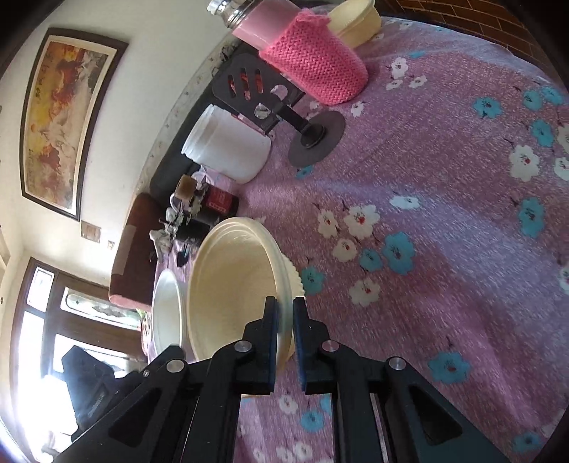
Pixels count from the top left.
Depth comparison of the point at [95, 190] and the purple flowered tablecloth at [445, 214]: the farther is the point at [95, 190].
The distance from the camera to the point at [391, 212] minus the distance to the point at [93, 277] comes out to -2.274 m.
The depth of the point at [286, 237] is 0.209 m.
